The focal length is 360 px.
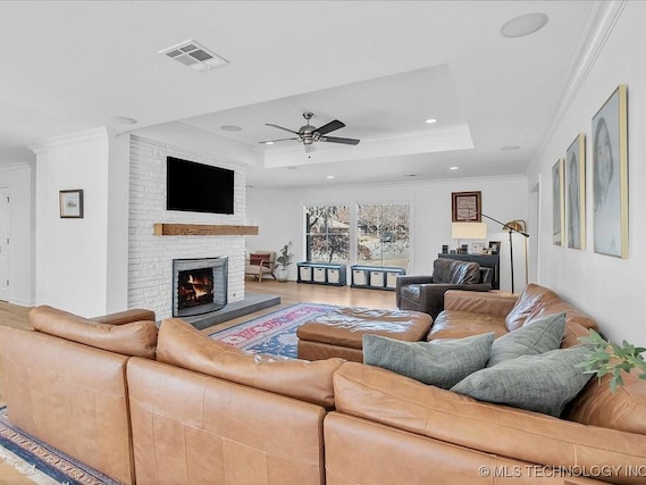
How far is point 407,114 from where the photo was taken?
406 cm

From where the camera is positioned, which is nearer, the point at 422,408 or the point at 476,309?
the point at 422,408

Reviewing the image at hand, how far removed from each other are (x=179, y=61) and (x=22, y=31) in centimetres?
81

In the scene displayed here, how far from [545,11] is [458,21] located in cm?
40

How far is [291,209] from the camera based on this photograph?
8905 mm

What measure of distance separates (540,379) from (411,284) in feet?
13.5

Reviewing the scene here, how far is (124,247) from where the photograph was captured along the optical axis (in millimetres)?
3934

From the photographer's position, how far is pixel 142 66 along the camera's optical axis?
7.85 ft

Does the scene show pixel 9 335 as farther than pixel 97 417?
Yes

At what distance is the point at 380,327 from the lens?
3016 mm

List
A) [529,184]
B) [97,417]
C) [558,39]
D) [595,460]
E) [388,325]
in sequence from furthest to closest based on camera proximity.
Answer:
1. [529,184]
2. [388,325]
3. [558,39]
4. [97,417]
5. [595,460]

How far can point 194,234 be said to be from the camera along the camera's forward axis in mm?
4701

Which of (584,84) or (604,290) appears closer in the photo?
(604,290)

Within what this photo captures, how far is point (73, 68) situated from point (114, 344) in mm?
1965

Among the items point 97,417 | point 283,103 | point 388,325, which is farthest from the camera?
point 283,103

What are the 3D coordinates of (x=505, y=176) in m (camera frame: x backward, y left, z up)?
(-6.58, -3.34, 1.20)

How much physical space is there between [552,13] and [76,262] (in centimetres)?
475

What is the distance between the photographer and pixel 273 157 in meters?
5.88

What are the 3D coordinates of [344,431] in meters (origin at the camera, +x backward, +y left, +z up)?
(-1.07, -0.06, -0.56)

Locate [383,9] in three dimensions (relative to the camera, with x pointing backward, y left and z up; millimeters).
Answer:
(-1753, -294, 1134)

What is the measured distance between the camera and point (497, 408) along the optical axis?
3.30ft

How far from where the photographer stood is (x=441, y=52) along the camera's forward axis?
2140mm

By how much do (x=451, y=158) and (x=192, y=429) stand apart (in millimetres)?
4796
